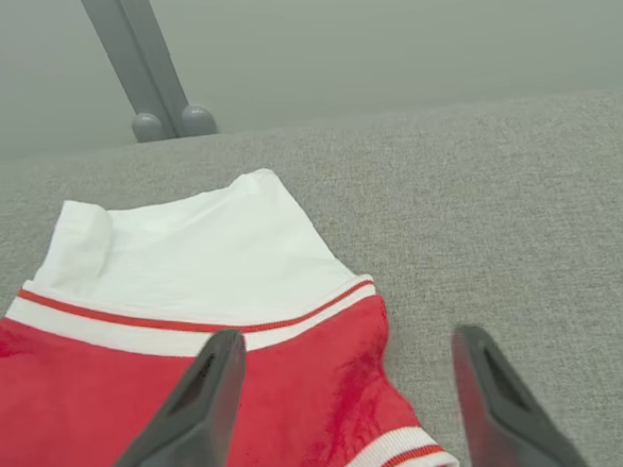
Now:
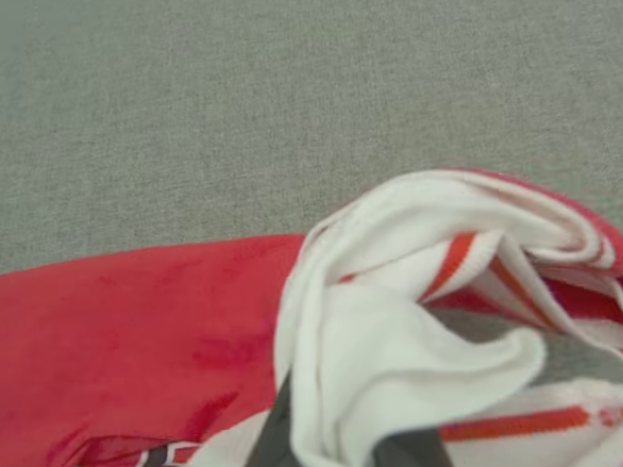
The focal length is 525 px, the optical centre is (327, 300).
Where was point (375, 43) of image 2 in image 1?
[567, 284]
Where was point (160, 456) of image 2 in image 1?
out of view
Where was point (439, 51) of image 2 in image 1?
out of view
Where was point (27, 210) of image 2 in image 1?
hidden
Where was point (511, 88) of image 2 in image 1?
out of view
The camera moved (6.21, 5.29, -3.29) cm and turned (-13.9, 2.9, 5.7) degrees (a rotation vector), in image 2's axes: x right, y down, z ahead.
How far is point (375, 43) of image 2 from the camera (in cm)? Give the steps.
Same point in image 1: (567, 284)
Lens distortion: small
Corrected for the turn = (567, 284) rotated by (13.9, -2.9, -5.7) degrees = (536, 131)
Shift in x = 536 − 375 = 161 px
Pixels from centre = 536 − 327 = 209 px
Depth = (focal length × move right − pixels from centre × move ahead) ÷ shift = (525 × 6.21 − 209 × (-3.29)) ÷ 161 = (3260.25 − (-687.61)) ÷ 161 = 3947.86 ÷ 161 = 24.5 cm
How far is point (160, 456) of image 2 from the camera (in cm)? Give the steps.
Same point in image 1: out of view, so can't triangulate
Estimated depth ≈ 17.3 cm
